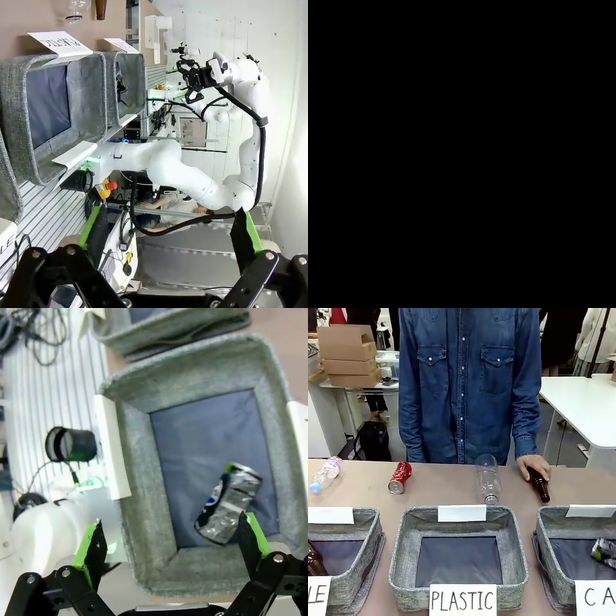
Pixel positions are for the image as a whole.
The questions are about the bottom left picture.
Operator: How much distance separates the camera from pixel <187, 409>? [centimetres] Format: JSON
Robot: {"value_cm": 36.0}
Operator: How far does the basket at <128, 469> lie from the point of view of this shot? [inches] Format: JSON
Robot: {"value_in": 13.5}
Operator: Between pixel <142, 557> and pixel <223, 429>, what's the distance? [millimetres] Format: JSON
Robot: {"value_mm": 210}
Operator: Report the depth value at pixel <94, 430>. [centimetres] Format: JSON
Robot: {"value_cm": 60.2}
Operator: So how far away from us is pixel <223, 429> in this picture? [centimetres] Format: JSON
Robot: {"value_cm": 34.3}
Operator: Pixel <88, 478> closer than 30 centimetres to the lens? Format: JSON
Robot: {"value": false}
